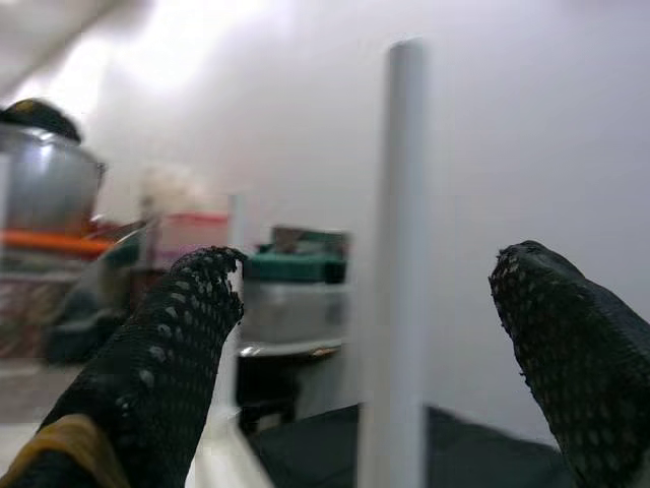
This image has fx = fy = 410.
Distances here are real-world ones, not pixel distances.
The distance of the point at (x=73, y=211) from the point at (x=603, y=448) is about 114 centimeters.
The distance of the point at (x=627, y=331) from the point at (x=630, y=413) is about 1 centimeter.
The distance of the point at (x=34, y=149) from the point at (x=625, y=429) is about 114 centimeters.
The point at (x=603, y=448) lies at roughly 6 centimeters from the camera.
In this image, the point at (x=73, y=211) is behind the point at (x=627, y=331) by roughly 93 centimeters.
